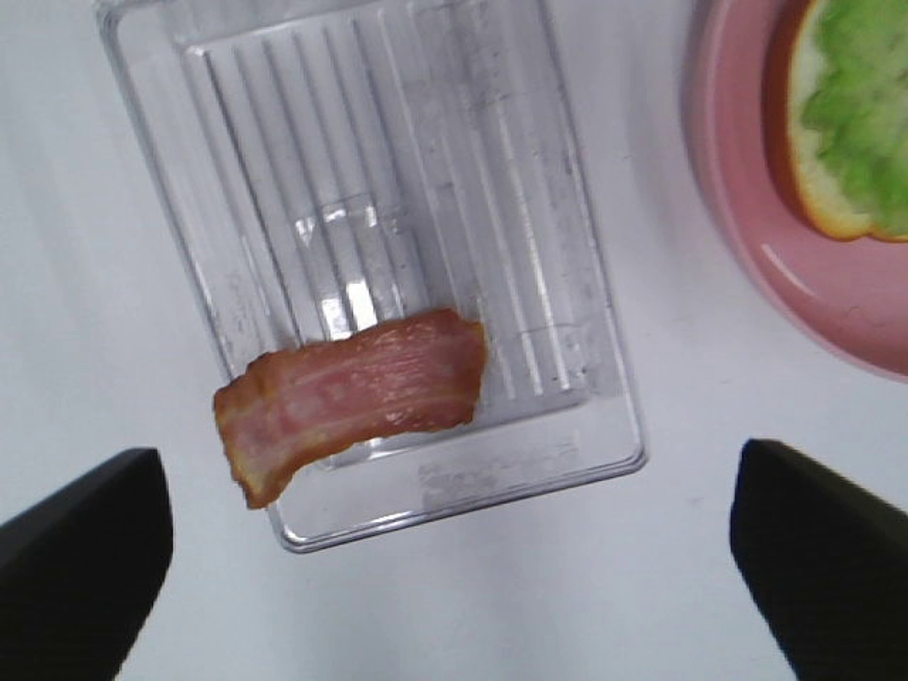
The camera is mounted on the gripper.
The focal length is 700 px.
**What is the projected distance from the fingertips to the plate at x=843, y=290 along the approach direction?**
About 160 mm, forward only.

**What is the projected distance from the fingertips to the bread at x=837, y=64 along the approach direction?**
About 150 mm, forward only.

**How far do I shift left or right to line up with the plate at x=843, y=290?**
Roughly 157 mm to the right.

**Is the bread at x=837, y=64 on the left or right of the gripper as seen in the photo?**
right

